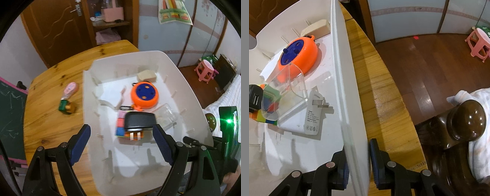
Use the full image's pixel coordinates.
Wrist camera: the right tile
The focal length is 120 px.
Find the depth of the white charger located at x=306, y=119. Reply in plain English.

It's 11.2 cm away.

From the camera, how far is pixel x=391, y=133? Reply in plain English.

Approximately 12.7 cm.

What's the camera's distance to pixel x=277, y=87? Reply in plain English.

About 10.3 cm from the camera.

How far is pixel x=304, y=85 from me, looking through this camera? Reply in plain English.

Estimated at 12.3 cm.

